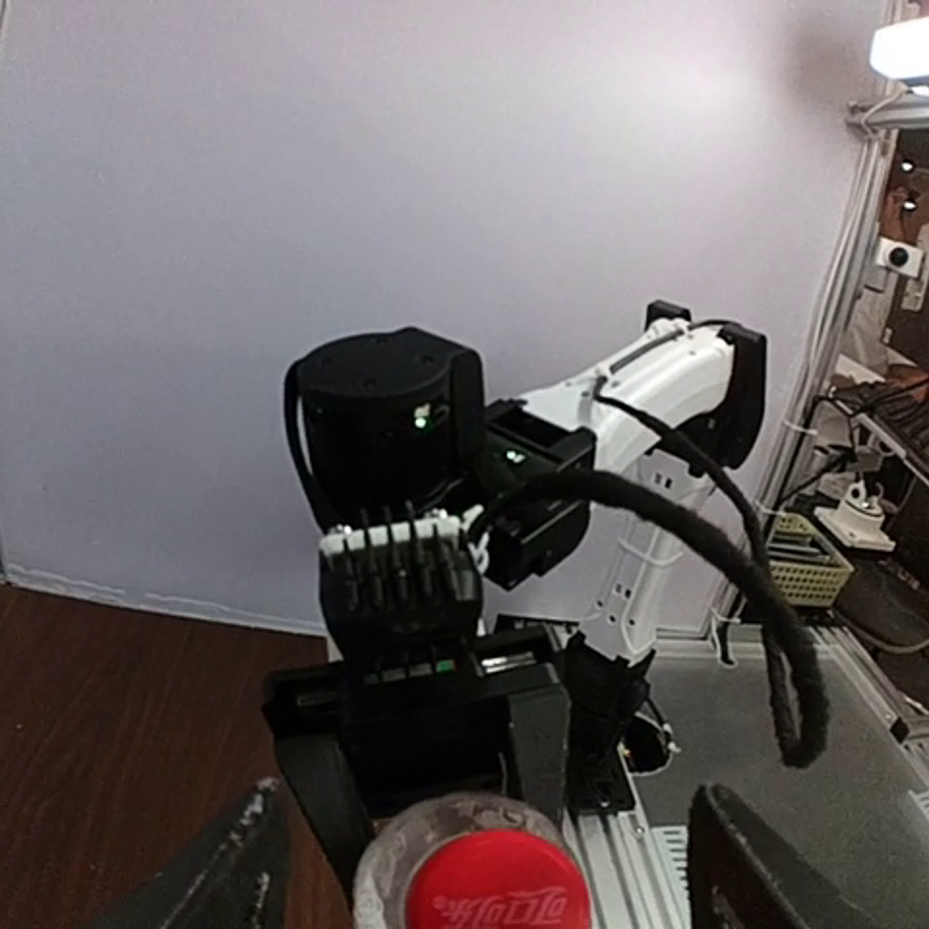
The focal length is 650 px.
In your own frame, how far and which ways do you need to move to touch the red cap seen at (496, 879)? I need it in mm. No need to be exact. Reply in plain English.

1 millimetre to the right, 9 millimetres down and 5 millimetres back to get there.

